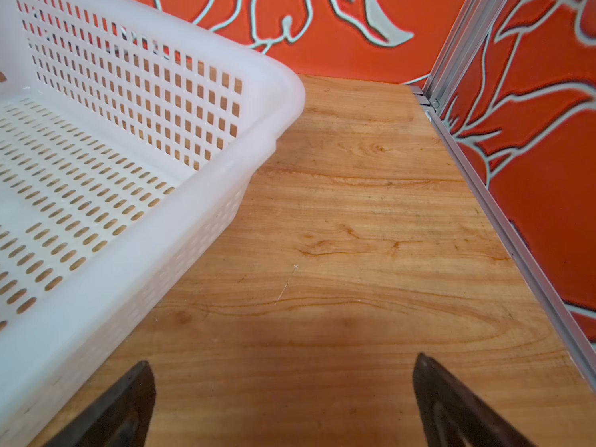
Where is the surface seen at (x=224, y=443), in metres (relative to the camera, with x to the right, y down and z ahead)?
(-0.038, 0.104, 0.136)

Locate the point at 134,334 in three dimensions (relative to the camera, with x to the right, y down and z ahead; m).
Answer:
(-0.099, 0.062, 0.158)

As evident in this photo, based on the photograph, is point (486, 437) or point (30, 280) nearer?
point (486, 437)

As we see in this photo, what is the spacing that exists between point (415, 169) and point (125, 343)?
29.1 centimetres

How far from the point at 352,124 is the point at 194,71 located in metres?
0.203

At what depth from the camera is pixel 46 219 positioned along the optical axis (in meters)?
0.185

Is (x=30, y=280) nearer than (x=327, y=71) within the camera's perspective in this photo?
Yes

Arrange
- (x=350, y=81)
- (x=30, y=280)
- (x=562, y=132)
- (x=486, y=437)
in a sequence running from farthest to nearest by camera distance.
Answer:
(x=350, y=81)
(x=562, y=132)
(x=30, y=280)
(x=486, y=437)

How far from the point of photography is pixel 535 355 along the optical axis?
192mm

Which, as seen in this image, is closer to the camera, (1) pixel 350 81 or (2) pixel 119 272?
(2) pixel 119 272

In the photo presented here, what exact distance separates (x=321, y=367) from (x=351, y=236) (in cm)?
9.9

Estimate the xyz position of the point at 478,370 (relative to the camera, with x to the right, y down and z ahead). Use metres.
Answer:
(0.115, 0.088, 0.179)

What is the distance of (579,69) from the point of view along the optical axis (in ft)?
0.898

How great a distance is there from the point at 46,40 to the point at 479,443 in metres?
0.380

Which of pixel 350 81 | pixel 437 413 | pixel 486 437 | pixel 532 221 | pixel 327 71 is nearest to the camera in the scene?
pixel 486 437

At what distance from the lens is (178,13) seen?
363mm

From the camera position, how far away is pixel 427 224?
0.249 metres

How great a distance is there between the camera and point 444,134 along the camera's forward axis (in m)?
0.426

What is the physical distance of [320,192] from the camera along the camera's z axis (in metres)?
0.254

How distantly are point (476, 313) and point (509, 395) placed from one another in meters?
0.048

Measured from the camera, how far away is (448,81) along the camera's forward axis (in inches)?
17.10

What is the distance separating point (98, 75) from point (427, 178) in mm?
324

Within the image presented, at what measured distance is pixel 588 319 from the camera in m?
0.259
